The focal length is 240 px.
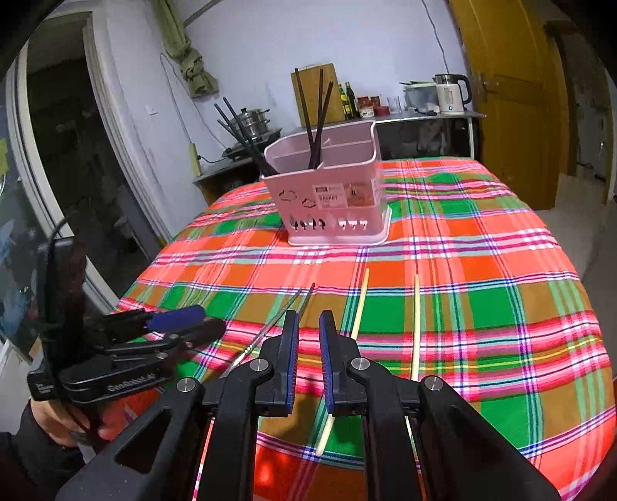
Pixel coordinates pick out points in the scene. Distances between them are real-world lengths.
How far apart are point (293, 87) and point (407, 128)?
0.84 metres

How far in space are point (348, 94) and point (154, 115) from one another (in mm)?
1260

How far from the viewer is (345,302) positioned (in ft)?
0.76

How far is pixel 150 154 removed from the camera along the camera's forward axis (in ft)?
3.49

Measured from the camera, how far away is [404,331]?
18.5cm

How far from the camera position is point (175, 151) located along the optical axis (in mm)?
1224

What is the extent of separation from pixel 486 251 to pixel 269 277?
0.27 m

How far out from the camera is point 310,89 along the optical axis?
4.316 feet

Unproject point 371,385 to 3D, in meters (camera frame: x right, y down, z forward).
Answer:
(0.021, 0.041, 0.067)

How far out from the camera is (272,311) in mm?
252

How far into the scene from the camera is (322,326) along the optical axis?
4.18 inches

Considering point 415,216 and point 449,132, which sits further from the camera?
point 449,132

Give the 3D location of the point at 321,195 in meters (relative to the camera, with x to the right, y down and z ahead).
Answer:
(0.017, -0.075, 0.277)

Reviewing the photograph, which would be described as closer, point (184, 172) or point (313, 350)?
point (313, 350)

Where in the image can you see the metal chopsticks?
[263, 332]

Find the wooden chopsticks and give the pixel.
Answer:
(360, 309)

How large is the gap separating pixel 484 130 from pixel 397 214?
1.32 metres

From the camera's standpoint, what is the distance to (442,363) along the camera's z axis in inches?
5.88

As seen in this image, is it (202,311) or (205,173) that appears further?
(205,173)
